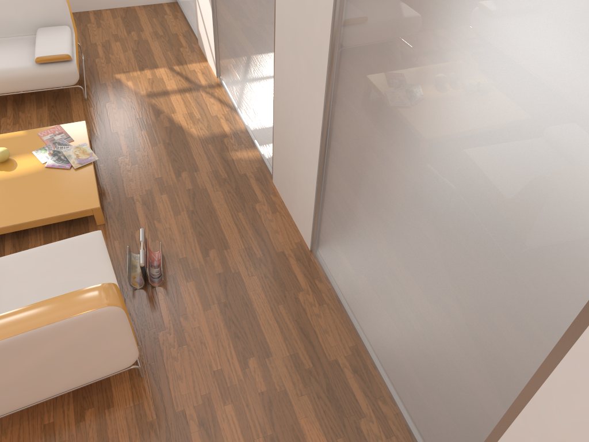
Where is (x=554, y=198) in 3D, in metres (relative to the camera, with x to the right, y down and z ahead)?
(0.65, -0.06, 1.27)

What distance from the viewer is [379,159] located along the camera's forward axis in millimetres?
2089

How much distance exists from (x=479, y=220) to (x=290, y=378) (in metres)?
1.41

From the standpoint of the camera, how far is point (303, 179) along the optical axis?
3.00 m

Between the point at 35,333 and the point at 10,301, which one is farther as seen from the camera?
the point at 10,301

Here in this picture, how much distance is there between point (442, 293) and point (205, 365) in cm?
132

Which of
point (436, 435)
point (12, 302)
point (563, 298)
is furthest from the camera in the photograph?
point (12, 302)

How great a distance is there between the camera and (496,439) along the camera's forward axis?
1.73m

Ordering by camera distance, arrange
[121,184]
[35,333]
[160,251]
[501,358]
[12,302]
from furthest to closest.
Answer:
[121,184], [160,251], [12,302], [35,333], [501,358]

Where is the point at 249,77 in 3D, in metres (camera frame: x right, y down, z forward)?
(-0.32, -1.03, 3.67)

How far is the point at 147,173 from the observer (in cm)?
366

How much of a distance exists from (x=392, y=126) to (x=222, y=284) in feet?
4.91

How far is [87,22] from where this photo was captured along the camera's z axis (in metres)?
5.37

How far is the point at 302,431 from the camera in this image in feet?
7.81

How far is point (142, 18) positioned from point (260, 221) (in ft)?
11.0

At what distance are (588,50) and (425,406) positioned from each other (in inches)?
63.6

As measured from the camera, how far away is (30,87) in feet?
13.3

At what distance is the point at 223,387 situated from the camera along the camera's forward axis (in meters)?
2.52

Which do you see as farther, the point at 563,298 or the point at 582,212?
the point at 563,298

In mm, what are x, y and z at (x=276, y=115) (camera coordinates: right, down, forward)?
(-114, -662, 3218)

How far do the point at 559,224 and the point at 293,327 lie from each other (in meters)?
1.75

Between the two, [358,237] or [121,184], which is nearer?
[358,237]

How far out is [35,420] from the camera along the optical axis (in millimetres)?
2364
